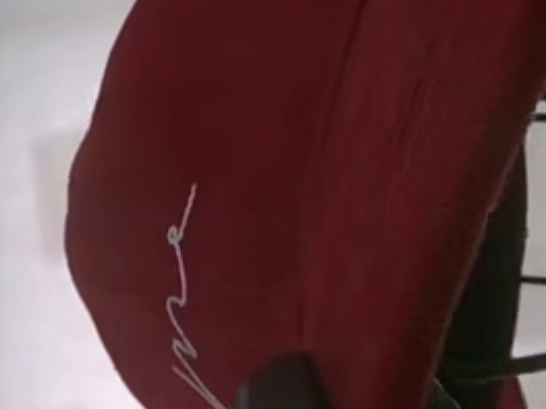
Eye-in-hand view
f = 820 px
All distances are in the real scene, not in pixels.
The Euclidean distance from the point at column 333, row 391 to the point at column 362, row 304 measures 0.3 inches.
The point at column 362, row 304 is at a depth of 3.0 inches.
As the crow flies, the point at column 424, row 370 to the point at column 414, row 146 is 0.8 inches.
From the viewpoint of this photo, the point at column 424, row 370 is 2.7 inches away.
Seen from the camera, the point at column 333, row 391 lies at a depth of 3.0 inches.
